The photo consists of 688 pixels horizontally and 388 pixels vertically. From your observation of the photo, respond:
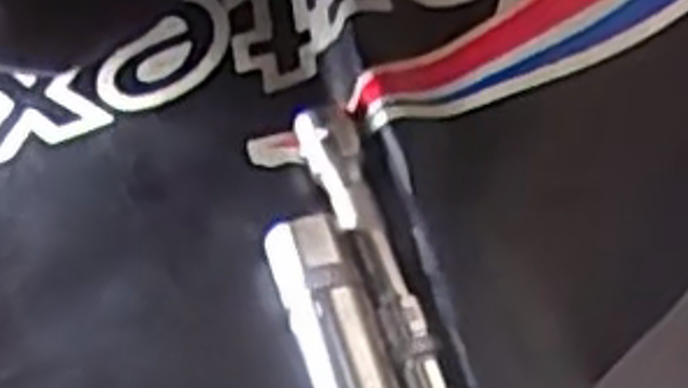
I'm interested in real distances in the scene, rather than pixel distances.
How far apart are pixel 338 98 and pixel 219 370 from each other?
0.089 m

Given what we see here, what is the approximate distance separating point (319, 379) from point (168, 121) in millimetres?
100

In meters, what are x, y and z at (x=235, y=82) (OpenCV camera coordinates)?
(-0.033, -0.034, 0.397)

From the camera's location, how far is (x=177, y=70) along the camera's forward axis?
1.314 ft

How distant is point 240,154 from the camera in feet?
1.257

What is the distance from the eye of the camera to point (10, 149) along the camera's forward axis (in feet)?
1.285

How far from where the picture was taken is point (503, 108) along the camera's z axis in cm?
37.9

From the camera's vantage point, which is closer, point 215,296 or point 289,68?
point 215,296

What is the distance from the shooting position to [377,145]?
37.4 cm

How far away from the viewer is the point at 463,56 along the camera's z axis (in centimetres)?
39.0

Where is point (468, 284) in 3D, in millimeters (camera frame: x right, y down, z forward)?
(34, 25, 352)

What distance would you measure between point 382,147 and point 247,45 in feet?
0.194

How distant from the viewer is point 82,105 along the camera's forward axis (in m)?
0.395

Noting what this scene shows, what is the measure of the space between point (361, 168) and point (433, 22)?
0.057 meters

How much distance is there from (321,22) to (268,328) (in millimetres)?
102

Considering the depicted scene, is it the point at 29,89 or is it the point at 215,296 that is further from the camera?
the point at 29,89

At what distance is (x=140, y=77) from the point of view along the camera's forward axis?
40.0 cm

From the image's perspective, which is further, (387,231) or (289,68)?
(289,68)

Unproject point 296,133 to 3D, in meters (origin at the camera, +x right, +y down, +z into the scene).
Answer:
(-0.014, -0.018, 0.379)

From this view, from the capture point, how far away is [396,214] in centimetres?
36.4

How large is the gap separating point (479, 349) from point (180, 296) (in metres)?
0.085
